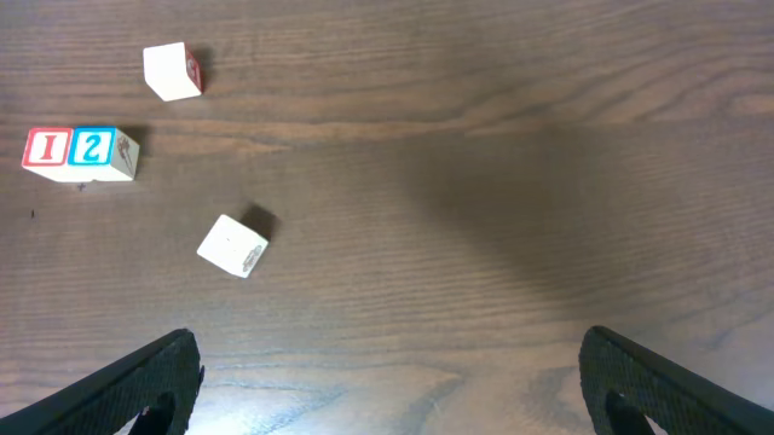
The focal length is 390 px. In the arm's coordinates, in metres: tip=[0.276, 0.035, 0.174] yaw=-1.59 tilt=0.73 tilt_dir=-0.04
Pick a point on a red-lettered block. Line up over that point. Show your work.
Red-lettered block: at (50, 139)
Going straight down, the gripper lands at: (380, 344)
Gap right in the picture ≈ -0.233 m
Gap up in the picture ≈ 0.135 m
Picture right, in the arm's axes = (cos(yaw), sin(yaw)) = (cos(-1.59), sin(-1.59)) = (-0.019, -1.000)
Picture up, in the arm's axes = (-sin(yaw), cos(yaw)) = (1.000, -0.019)
Move = gap right * picture right + gap up * picture up = -0.233 * (-0.019, -1.000) + 0.135 * (1.000, -0.019) = (0.139, 0.230) m
Goal = tip + move = (0.276, 0.035) + (0.139, 0.230) = (0.415, 0.265) m
Length of the move = sqrt(0.139^2 + 0.230^2) = 0.269 m
Lined up already (within 0.02 m)? 0.269 >= 0.02, so no
